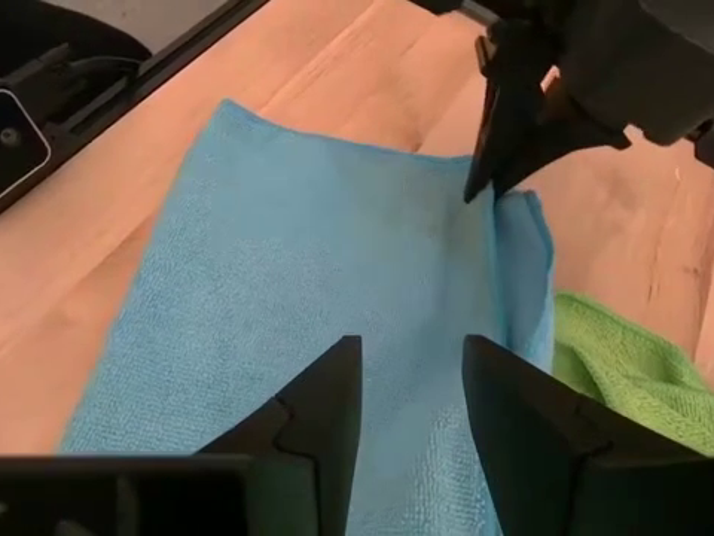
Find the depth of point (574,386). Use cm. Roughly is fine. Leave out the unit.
21

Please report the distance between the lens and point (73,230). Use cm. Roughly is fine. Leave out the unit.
24

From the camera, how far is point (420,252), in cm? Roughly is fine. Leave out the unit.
25

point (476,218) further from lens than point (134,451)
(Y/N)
Y

